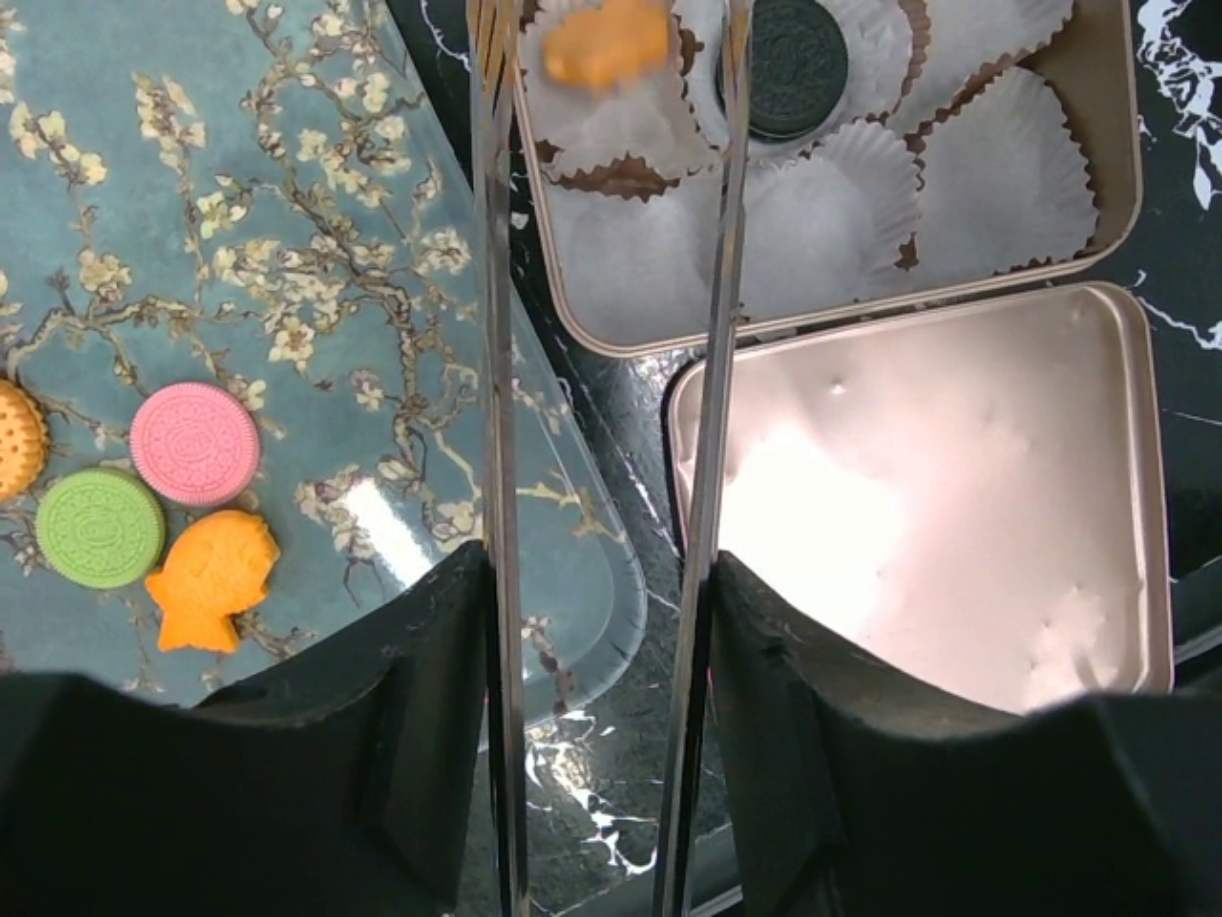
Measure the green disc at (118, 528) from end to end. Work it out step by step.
Physical size ≈ 4.5 cm
Endpoints: (37, 528), (165, 528)
Size in pixels = 165 − 37 = 128 px
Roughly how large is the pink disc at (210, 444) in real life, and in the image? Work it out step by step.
Physical size ≈ 4.5 cm
Endpoints: (132, 444), (258, 444)
Size in pixels = 258 − 132 = 126 px
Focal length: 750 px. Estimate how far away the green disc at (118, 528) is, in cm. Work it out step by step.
Depth = focal length × physical size / size in pixels = 750 × 4.5 / 128 = 26.4 cm
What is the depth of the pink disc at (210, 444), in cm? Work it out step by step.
Depth = focal length × physical size / size in pixels = 750 × 4.5 / 126 = 26.8 cm
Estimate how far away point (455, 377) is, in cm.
27.6
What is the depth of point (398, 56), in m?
0.259
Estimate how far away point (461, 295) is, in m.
0.272
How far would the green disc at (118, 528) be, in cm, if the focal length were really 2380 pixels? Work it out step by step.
Depth = focal length × physical size / size in pixels = 2380 × 4.5 / 128 = 83.7 cm
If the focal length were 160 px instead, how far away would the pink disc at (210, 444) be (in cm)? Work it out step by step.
Depth = focal length × physical size / size in pixels = 160 × 4.5 / 126 = 5.7 cm
